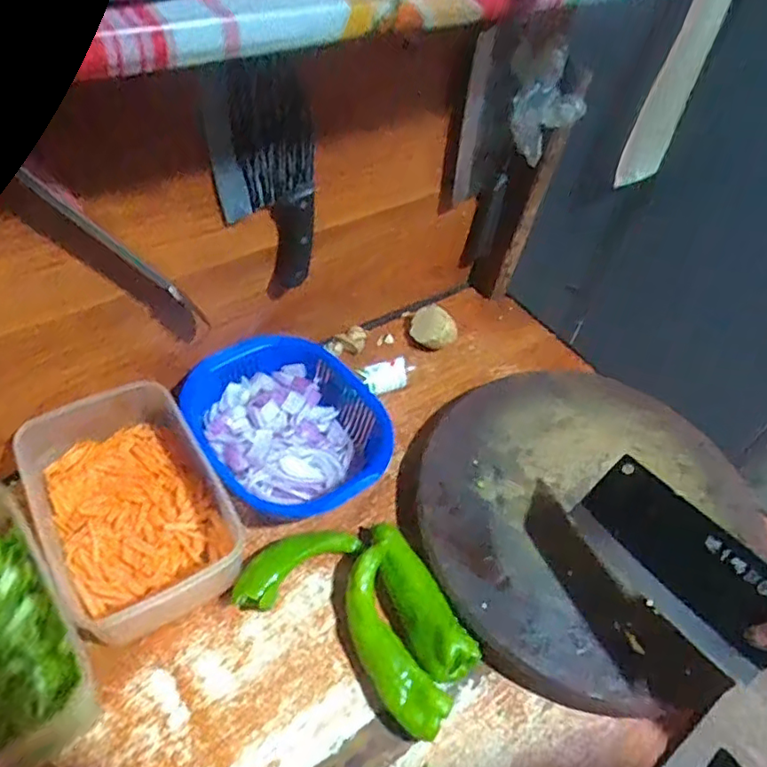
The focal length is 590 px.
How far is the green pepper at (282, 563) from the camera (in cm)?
55.9
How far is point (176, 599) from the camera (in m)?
0.521
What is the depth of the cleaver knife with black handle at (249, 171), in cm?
53.0
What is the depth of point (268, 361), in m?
0.599
